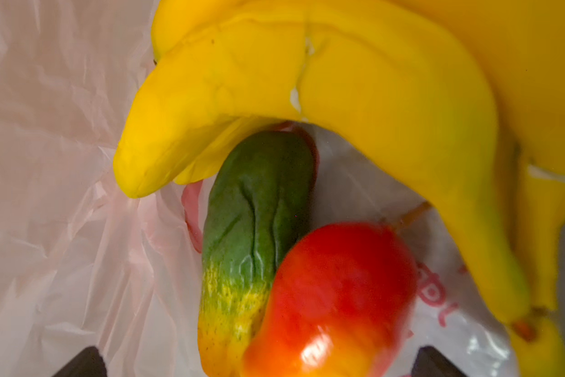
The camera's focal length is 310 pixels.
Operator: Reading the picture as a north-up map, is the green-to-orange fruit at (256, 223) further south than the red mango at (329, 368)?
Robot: no
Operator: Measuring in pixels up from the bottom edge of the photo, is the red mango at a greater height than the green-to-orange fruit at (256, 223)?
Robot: no
